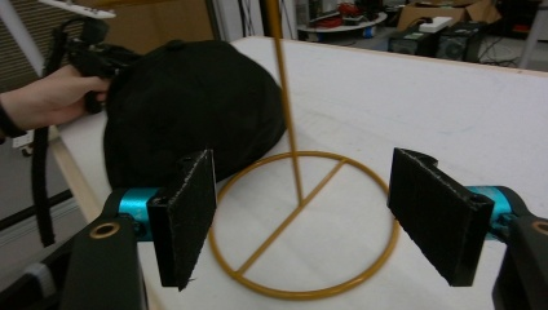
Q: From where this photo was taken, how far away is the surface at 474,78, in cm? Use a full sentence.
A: The depth of the surface at 474,78 is 39.5cm.
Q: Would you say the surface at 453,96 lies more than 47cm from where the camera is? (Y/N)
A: N.
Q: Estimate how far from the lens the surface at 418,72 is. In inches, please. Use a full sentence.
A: The surface at 418,72 sits 17.2in from the camera.
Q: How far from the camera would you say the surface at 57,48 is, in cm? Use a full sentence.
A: The camera sees the surface at 57,48 at a depth of 42.3cm.
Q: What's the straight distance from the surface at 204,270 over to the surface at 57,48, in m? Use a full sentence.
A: Measured in 3D, the distance from the surface at 204,270 to the surface at 57,48 is 0.428m.
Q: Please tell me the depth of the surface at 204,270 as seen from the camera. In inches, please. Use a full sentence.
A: The surface at 204,270 is at a depth of 8.3in.
